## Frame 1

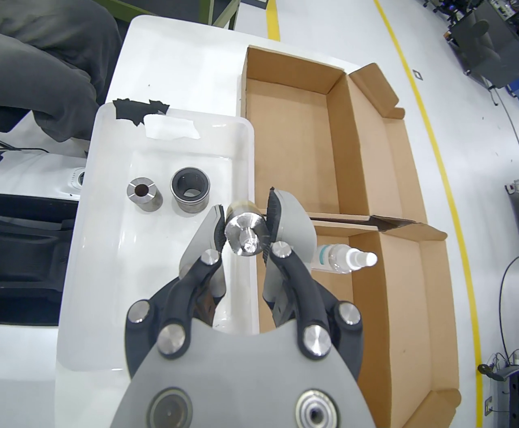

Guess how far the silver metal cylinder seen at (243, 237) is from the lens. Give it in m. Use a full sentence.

The depth at the silver metal cylinder seen at (243, 237) is 0.110 m.

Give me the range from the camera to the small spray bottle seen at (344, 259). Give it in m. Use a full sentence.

The small spray bottle seen at (344, 259) is at a depth of 0.236 m.

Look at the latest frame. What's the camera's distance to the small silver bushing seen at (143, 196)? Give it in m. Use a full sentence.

From where the picture was taken, the small silver bushing seen at (143, 196) is about 0.277 m away.

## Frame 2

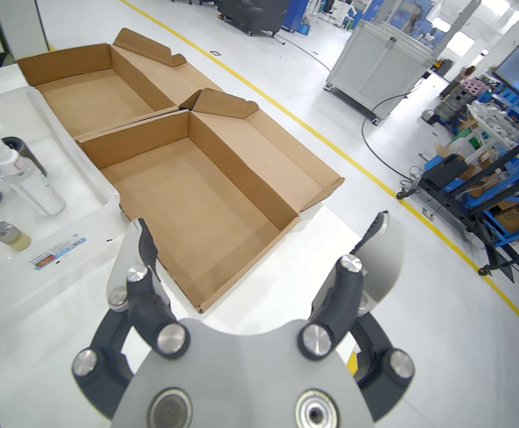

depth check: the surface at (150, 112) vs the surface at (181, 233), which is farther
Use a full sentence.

Of the surface at (150, 112) and the surface at (181, 233), the one with the larger depth is the surface at (150, 112).

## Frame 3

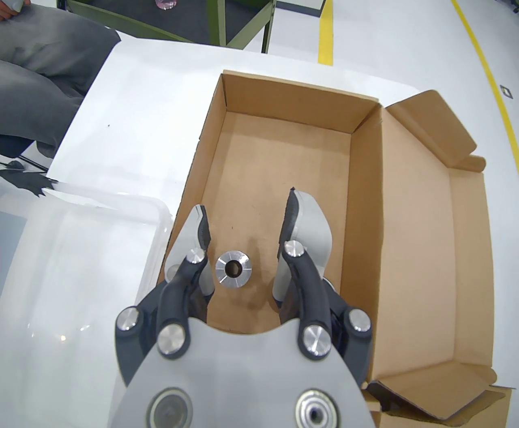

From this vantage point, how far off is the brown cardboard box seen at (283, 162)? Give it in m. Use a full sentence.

The brown cardboard box seen at (283, 162) has a depth from the camera of 0.286 m.

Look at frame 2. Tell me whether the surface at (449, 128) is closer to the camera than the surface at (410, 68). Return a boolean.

false

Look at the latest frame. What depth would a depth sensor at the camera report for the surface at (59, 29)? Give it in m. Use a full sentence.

From the lens, the surface at (59, 29) is about 0.404 m away.

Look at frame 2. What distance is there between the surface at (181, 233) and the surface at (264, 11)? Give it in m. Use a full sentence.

The 3D distance between the surface at (181, 233) and the surface at (264, 11) comes to 4.143 m.

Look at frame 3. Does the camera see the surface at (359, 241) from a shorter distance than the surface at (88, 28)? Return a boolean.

true

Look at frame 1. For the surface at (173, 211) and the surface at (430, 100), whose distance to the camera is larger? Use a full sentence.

Given the surface at (173, 211) and the surface at (430, 100), the farther one from the lens is the surface at (430, 100).

